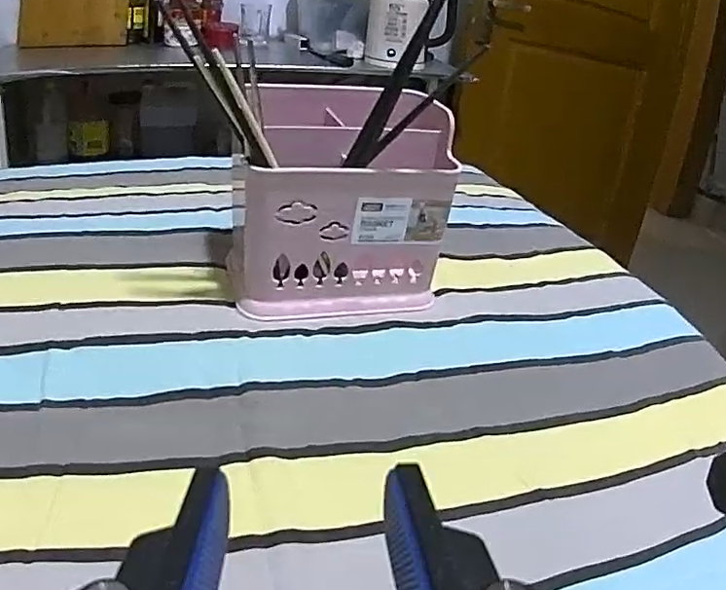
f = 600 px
I need to know if point (140, 154) is closer than 1100 mm to the camera. True or false?
Answer: false
Estimate how far from the lens point (152, 333) is. Give it in mm. Leave out the unit.
Answer: 362
Could you check which is nearer to the camera, point (493, 84) or point (448, 180)?
Answer: point (448, 180)
